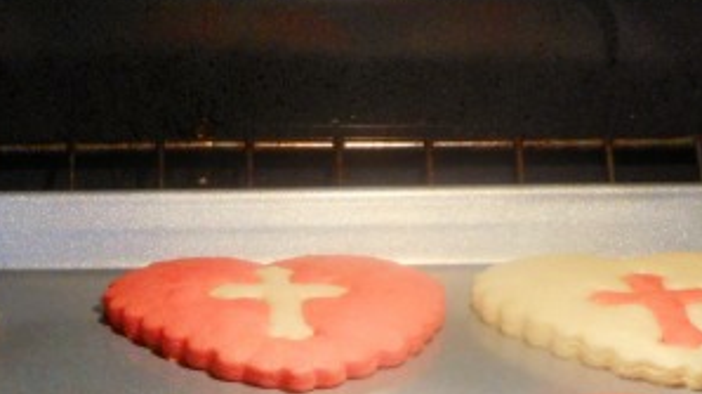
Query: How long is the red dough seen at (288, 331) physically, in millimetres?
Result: 92 millimetres
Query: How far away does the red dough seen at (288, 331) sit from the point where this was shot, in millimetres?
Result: 657 millimetres
